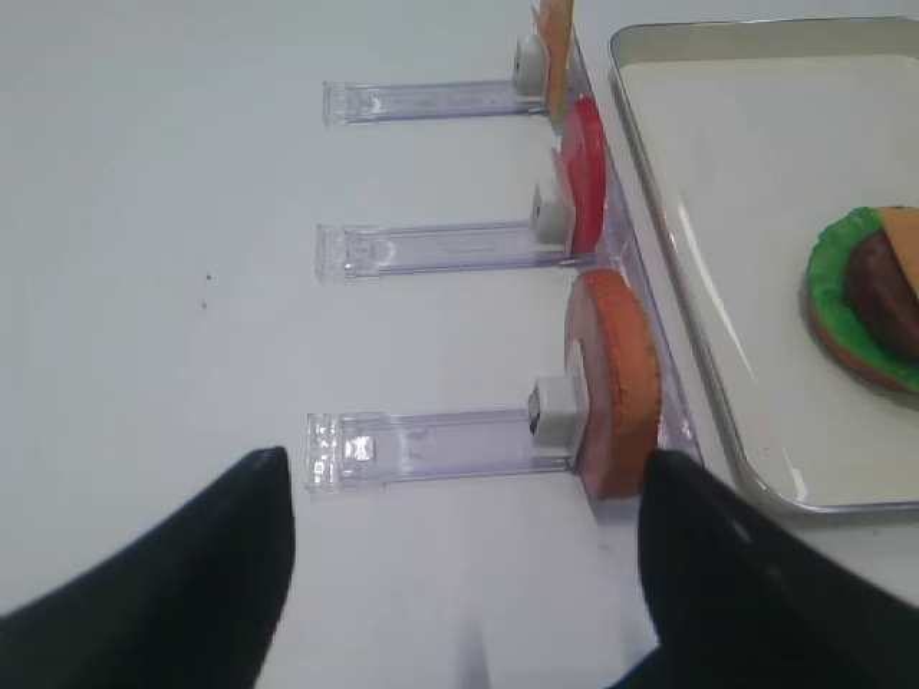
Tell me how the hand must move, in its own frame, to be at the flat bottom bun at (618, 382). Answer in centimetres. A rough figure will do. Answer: The fingertips will meet the flat bottom bun at (618, 382) after a gripper-frame move of 6 cm to the right, 5 cm down and 12 cm forward.
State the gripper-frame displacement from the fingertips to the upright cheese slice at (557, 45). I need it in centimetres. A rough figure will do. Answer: Travel 6 cm to the right, 6 cm up and 37 cm forward.
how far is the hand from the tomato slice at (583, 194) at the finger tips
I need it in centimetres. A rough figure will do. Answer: The gap is 28 cm.
